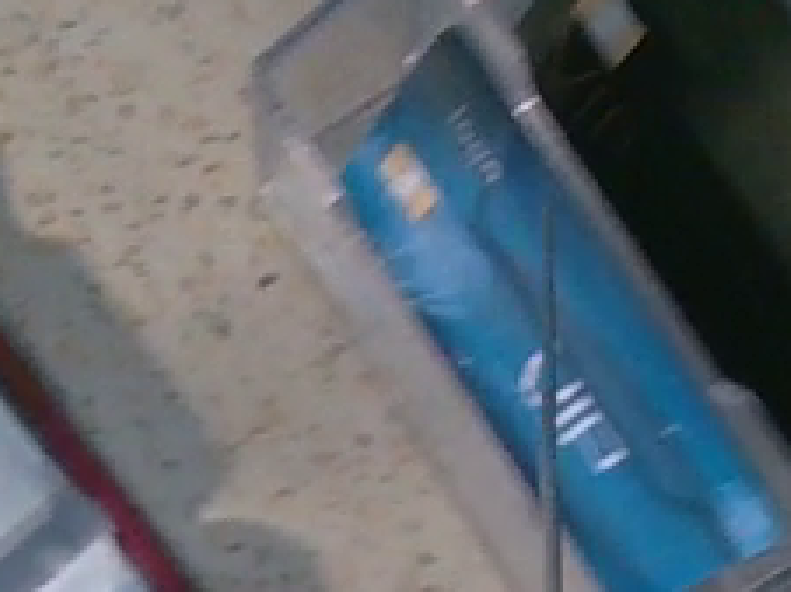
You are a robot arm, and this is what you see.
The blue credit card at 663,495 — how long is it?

Around 8.4 centimetres long.

